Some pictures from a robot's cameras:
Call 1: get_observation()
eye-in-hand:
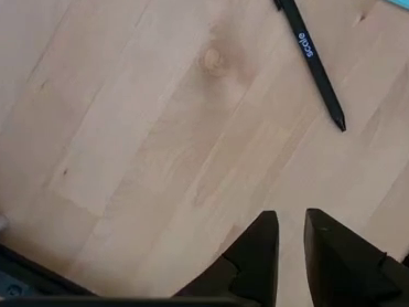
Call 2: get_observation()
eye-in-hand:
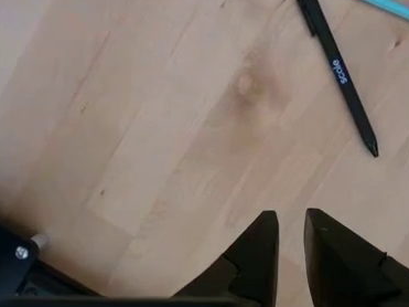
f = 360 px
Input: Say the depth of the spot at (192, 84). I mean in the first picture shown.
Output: Roughly 10.9 inches.
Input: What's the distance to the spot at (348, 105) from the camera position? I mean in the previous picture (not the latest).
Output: Roughly 10.7 inches.
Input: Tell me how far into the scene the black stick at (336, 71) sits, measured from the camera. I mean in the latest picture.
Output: Roughly 10.2 inches.
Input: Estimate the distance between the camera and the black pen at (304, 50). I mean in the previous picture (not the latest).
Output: Roughly 10.3 inches.
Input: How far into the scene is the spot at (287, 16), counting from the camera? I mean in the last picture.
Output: Roughly 10.4 inches.
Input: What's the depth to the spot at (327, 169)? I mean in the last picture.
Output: Roughly 10.8 inches.
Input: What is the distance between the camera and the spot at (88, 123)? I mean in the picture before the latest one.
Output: Roughly 11.2 inches.
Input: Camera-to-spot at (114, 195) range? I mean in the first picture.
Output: Roughly 11.4 inches.
